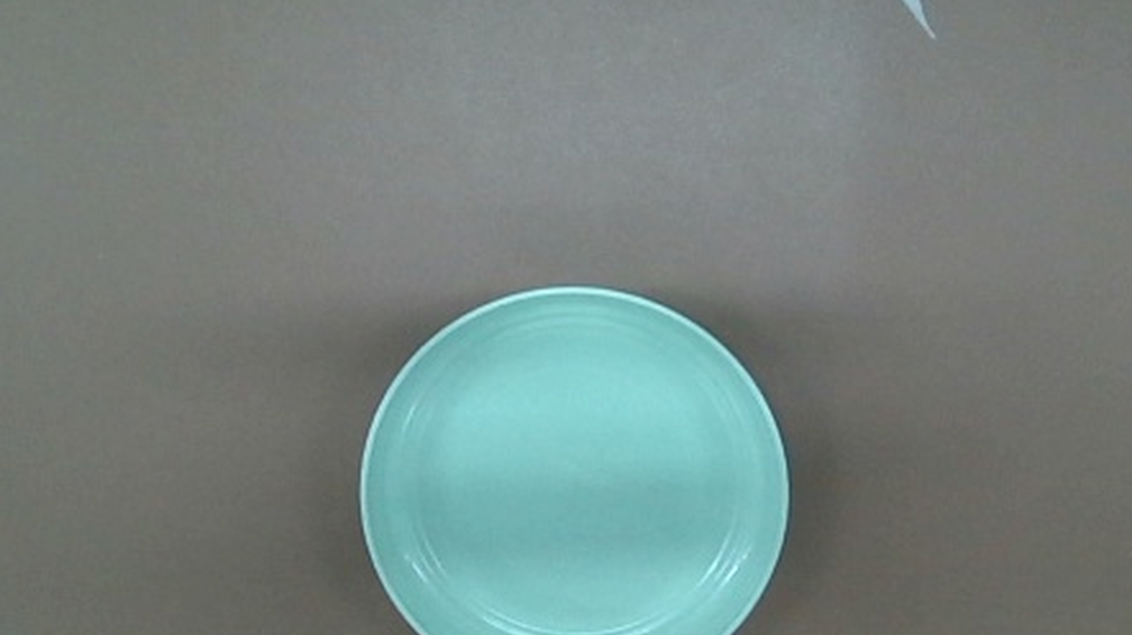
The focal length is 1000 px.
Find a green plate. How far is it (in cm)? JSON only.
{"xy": [574, 472], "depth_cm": 47.9}
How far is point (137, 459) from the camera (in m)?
0.487
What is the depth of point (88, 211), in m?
0.467
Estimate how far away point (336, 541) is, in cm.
49.3
